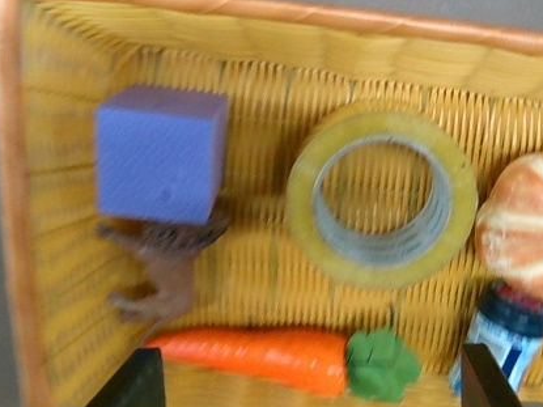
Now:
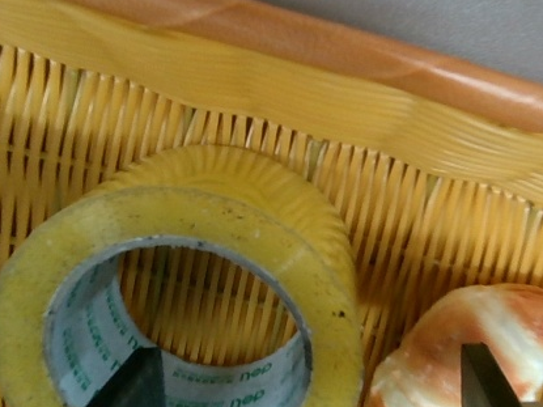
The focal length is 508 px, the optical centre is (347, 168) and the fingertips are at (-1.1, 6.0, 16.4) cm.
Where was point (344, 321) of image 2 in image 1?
[465, 170]
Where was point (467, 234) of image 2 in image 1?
[516, 130]
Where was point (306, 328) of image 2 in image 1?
[445, 178]
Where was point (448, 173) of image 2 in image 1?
[500, 94]
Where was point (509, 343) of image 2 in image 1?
out of view
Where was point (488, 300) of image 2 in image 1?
[535, 158]
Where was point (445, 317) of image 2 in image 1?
[513, 171]
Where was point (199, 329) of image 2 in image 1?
[366, 213]
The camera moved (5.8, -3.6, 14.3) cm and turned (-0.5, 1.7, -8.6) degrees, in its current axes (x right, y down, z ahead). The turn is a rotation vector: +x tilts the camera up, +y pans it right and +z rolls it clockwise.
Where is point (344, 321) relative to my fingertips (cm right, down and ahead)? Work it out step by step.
Match in image 1: (465, 170)
Lens distortion: small
Without the rotation = (465, 170) rotated by (0.5, -1.7, 8.6) degrees = (448, 182)
Disparity in y = 182 - 321 = -139 px
Pixels from centre = 182 - 168 = 14 px
Depth = (focal length * move down - pixels from centre * move ahead) / disparity = (508 * (-3.6) - 14 * 14.3) / (-139) = (-1828.8 - 200.2) / (-139) = -2029 / (-139) = 14.6 cm
Right of the camera = (x - centre x) * depth / focal length = (344 - 347) * 14.6 / 508 = -0.1 cm
Down from the camera = (y - centre y) * depth / focal length = (321 - 168) * 14.6 / 508 = 4.4 cm
From the fingertips = (right, down, depth) - fingertips = (-0.1, 4.4, 14.6) - (-1.1, 6.0, 16.4) = (1.0, -1.6, -1.8) cm
Would the fingertips close on that exact spot? maybe
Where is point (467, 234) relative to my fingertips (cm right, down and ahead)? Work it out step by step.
Match in image 1: (516, 130)
Lens distortion: small
Without the rotation = (516, 130) rotated by (0.5, -1.7, 8.6) degrees = (504, 150)
Disparity in y = 150 - 234 = -84 px
Pixels from centre = 150 - 168 = -18 px
Depth = (focal length * move down - pixels from centre * move ahead) / disparity = (508 * (-3.6) - (-18) * 14.3) / (-84) = (-1828.8 - (-257.4)) / (-84) = -1571.4 / (-84) = 18.7 cm
Right of the camera = (x - centre x) * depth / focal length = (467 - 347) * 18.7 / 508 = 4.4 cm
Down from the camera = (y - centre y) * depth / focal length = (234 - 168) * 18.7 / 508 = 2.4 cm
From the fingertips = (right, down, depth) - fingertips = (4.4, 2.4, 18.7) - (-1.1, 6.0, 16.4) = (5.5, -3.6, 2.3) cm
Would the fingertips close on that exact spot? no
